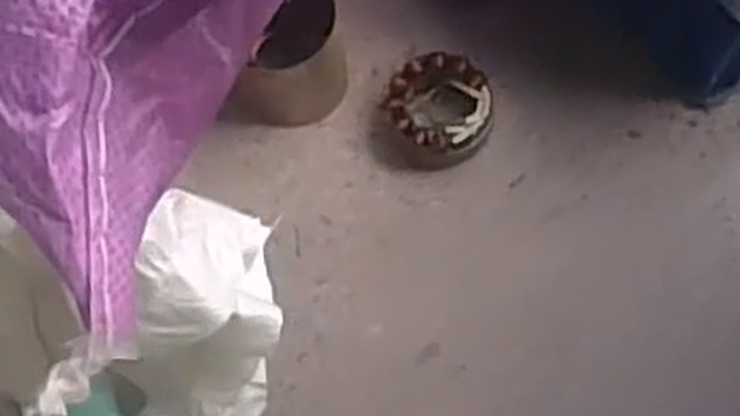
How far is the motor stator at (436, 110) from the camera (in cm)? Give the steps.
Endpoints: (434, 49), (434, 170)
Actual size ≈ 9.8 cm
Apparent size = 170 − 49 = 121 px
Focal length ≈ 1090 px
Distance from the camera = focal length × actual size / apparent size = 1090 × 9.8 / 121 = 88.3 cm
